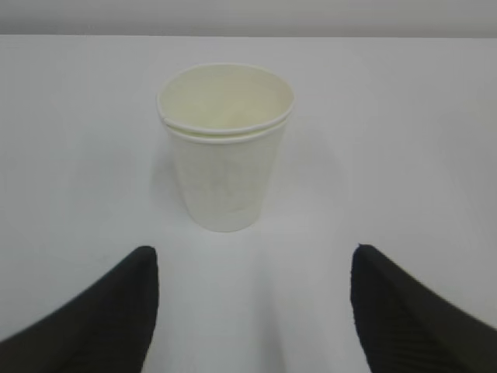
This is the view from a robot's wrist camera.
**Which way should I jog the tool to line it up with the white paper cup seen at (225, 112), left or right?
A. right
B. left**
B. left

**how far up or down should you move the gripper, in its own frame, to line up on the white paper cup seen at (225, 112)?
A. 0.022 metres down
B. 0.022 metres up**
B. 0.022 metres up

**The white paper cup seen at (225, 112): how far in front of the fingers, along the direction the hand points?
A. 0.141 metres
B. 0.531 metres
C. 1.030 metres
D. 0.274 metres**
A. 0.141 metres

